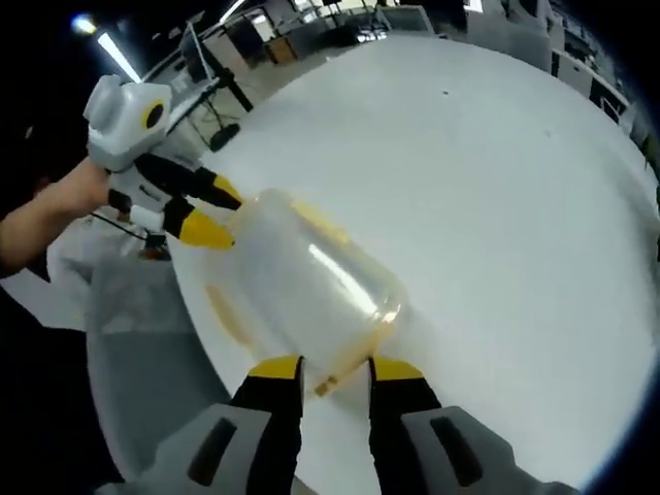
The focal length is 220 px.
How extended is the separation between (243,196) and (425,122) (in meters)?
0.322

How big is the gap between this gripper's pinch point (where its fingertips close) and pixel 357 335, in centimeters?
7.0

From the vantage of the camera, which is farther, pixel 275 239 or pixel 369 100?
pixel 369 100

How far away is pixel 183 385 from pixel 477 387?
0.337 metres

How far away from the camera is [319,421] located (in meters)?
0.171

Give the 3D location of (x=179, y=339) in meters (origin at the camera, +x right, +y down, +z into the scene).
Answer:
(-0.233, 0.131, 0.252)

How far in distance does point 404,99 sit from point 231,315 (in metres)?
0.460

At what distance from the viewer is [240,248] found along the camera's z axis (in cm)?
28.8

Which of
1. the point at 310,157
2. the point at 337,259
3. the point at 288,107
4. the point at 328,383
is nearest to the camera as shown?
the point at 328,383

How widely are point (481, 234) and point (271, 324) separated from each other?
24.7 cm

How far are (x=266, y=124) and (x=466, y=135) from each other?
0.428 metres

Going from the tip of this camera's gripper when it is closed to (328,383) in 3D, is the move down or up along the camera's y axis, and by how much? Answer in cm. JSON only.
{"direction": "down", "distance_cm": 7.0}

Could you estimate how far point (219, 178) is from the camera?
198 millimetres

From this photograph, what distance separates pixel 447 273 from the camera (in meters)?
0.190

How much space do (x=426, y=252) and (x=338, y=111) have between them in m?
0.325

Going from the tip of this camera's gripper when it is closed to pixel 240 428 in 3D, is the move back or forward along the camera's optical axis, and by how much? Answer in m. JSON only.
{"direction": "back", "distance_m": 0.085}

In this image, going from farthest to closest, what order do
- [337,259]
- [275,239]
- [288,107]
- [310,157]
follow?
[288,107] → [310,157] → [275,239] → [337,259]

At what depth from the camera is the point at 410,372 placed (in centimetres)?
8.1

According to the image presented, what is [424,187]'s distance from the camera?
9.24 inches

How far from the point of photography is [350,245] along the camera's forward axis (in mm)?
237

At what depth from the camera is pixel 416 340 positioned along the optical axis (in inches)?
6.96

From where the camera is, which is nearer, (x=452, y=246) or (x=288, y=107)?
(x=452, y=246)

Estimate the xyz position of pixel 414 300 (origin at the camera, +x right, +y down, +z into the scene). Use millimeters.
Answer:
(76, 44, 192)

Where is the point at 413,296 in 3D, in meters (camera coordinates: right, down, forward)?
(0.075, 0.041, 0.193)

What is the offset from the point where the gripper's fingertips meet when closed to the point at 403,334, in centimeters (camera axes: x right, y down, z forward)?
(5.3, 1.9, 5.5)

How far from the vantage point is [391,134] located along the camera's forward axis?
0.945ft
